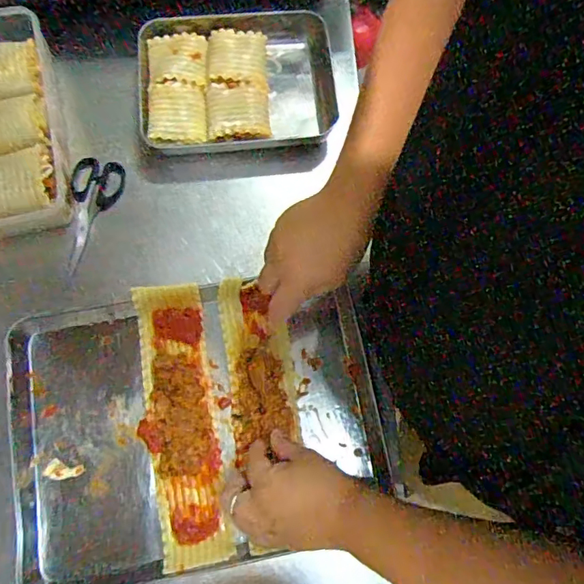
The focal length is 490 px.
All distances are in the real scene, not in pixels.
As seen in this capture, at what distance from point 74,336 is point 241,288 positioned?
8.03 inches

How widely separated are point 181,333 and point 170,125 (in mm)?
262

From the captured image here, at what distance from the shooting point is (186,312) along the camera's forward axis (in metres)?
0.584

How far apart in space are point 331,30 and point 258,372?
1.599 ft

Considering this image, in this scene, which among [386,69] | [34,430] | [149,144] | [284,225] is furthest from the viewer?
[149,144]

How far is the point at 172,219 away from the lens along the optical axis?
640mm

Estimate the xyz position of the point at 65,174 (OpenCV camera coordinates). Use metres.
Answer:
(-0.282, -0.146, 0.612)

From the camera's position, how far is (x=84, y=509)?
20.80 inches

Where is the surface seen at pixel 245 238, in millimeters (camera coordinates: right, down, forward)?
(-58, -68, 620)

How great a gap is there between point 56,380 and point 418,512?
415 millimetres

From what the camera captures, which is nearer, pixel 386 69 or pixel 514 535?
pixel 514 535

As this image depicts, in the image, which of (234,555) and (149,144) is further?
(149,144)

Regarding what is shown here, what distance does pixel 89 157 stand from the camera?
24.41 inches

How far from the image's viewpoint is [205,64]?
0.645m

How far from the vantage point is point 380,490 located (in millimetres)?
446

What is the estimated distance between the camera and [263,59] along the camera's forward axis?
2.188 feet

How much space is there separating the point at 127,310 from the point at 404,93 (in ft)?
1.273

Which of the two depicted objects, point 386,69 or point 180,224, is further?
point 180,224

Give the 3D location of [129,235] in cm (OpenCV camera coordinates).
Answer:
(-20.6, -7.2, 62.6)

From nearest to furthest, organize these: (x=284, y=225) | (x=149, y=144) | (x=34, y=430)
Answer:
1. (x=284, y=225)
2. (x=34, y=430)
3. (x=149, y=144)

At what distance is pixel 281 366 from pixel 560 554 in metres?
0.329

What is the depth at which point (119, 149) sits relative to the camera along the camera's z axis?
0.634 meters

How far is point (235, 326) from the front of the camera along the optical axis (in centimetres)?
58.9
